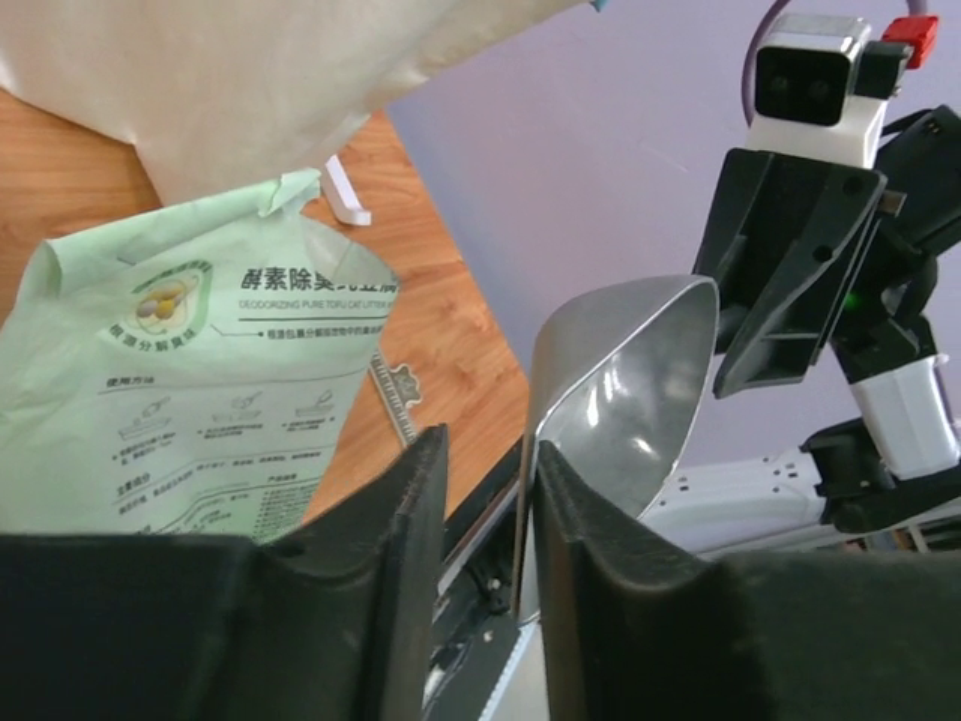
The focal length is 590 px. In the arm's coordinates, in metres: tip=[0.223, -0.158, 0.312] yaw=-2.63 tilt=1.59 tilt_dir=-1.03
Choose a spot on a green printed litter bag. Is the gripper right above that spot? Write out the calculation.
Green printed litter bag: pixel (188, 344)
Where the gripper would land: (486, 438)
Error right in the image ≈ -0.037 m
Error up in the image ≈ 0.089 m
Image right, in the arm's axes = (cos(yaw), sin(yaw)) = (cos(-2.63), sin(-2.63)) = (-0.872, -0.490)
Image up, in the arm's axes = (-sin(yaw), cos(yaw)) = (0.490, -0.872)
Move = error right * image right + error up * image up = -0.037 * (-0.872, -0.490) + 0.089 * (0.490, -0.872) = (0.076, -0.059) m
Target = tip + move = (0.223, -0.158) + (0.076, -0.059) = (0.299, -0.217) m
Length of the move = sqrt(0.076^2 + (-0.059)^2) = 0.096 m
Lined up (within 0.02 m)? 0.096 >= 0.02, so no
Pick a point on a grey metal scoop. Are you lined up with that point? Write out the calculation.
Grey metal scoop: pixel (641, 353)
Where the gripper would land: (486, 438)
Error right in the image ≈ 0.055 m
Error up in the image ≈ 0.057 m
Image right, in the arm's axes = (cos(yaw), sin(yaw)) = (cos(-2.63), sin(-2.63)) = (-0.872, -0.490)
Image up, in the arm's axes = (-sin(yaw), cos(yaw)) = (0.490, -0.872)
Move = error right * image right + error up * image up = 0.055 * (-0.872, -0.490) + 0.057 * (0.490, -0.872) = (-0.020, -0.077) m
Target = tip + move = (0.223, -0.158) + (-0.020, -0.077) = (0.203, -0.235) m
Length of the move = sqrt((-0.020)^2 + (-0.077)^2) = 0.080 m
Lined up (within 0.02 m)? 0.080 >= 0.02, so no
